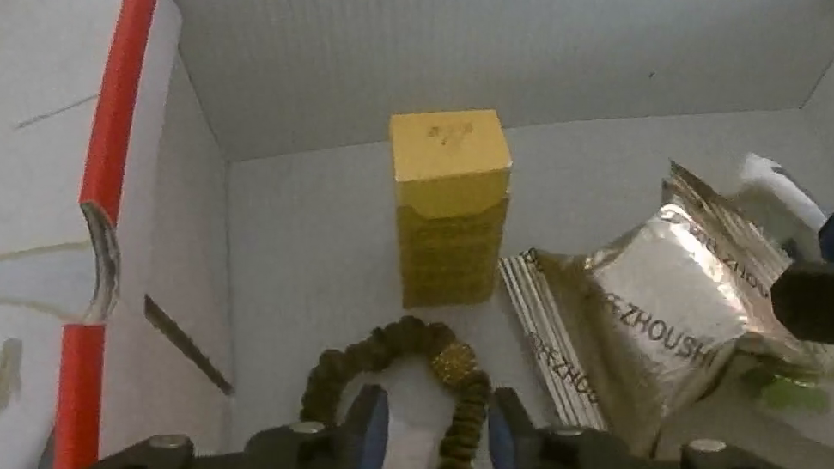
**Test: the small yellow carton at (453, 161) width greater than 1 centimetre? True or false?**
True.

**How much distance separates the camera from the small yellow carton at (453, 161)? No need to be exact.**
Looks like 16 centimetres.

